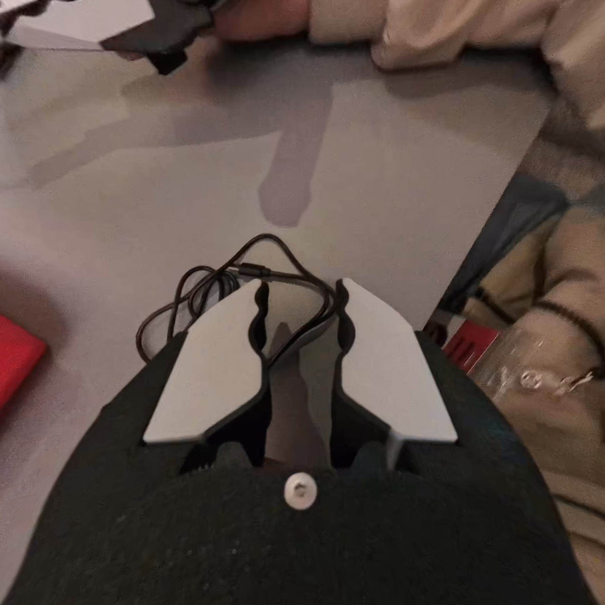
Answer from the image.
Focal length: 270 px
Prompt: From this vantage point, how far off is the black plug at pixel (255, 270)? Answer in millimeters. No need to be exact. Format: JSON
Response: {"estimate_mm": 178}

Prompt: camera to the surface at (520, 71) longer than camera to the surface at (38, 384)? Format: JSON
Response: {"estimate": true}

Prompt: Now find how far the grey tabletop at pixel (157, 190) is from the surface at (520, 71). Answer in millimeters. No need to be exact. Format: JSON
Response: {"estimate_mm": 286}

Prompt: Taking 300 mm as the threshold, is the grey tabletop at pixel (157, 190) beyond it from the camera? Format: JSON
Response: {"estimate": false}

Prompt: Which one's further back, the surface at (313, 222) or the surface at (77, 64)? Format: JSON
Response: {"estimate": "surface at (77, 64)"}

Prompt: Please determine how far apart the surface at (38, 384) and the black plug at pixel (255, 270) are. Answer in millimeters. No need to be exact. Format: JSON
Response: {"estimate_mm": 156}

Prompt: hey which is further back, the surface at (134, 279) or the surface at (199, 344)
Format: JSON
Response: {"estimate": "surface at (134, 279)"}

Prompt: distance from the surface at (134, 279) to the surface at (199, 344)? Answer in millimeters. No need to be exact. Format: JSON
Response: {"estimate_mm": 134}

